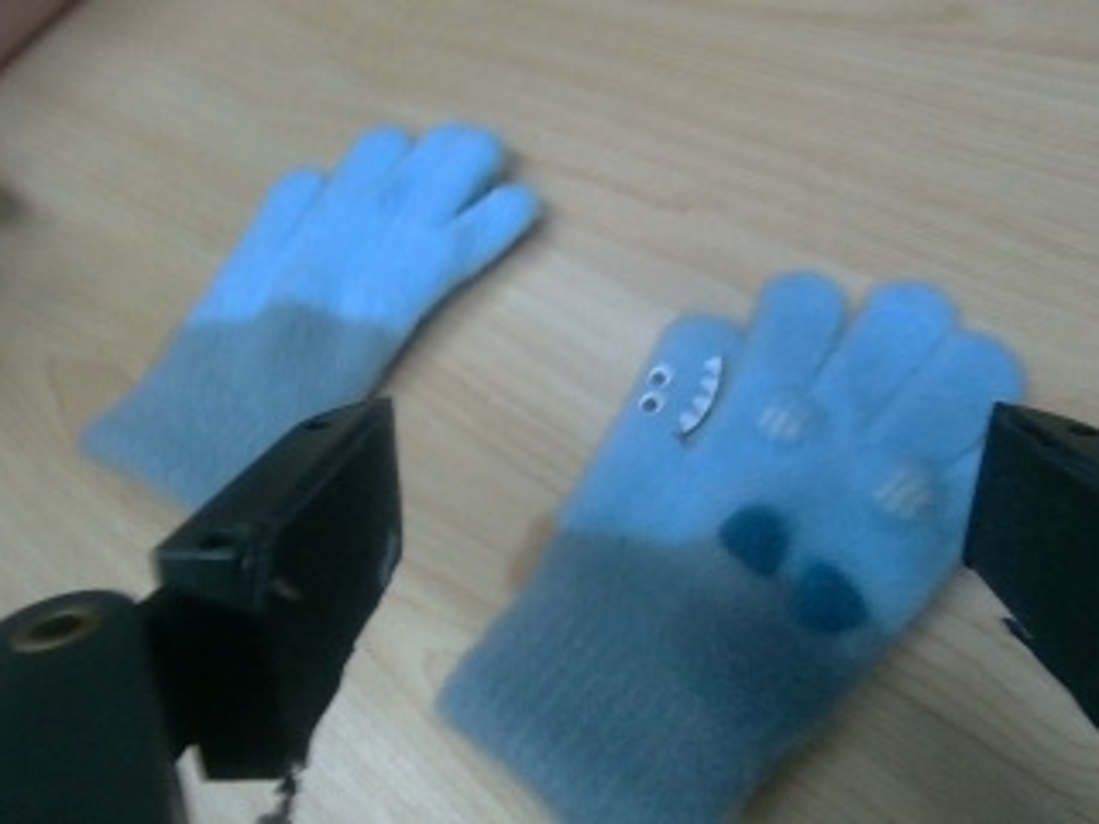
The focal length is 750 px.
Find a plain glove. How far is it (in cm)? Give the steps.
Position in the image: (314, 293)
Edges: (136, 476), (481, 131)
Apparent size = √((481 − 136)² + (476 − 131)²) = 488 px
True size ≈ 12.7 cm
Distance = focal length × true size ÷ apparent size = 750 × 12.7 ÷ 488 = 19.5 cm
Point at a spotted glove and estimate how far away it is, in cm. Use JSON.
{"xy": [760, 516], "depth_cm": 15.9}
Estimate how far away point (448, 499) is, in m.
0.179
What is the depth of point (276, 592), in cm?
6.7
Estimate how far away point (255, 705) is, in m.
0.067
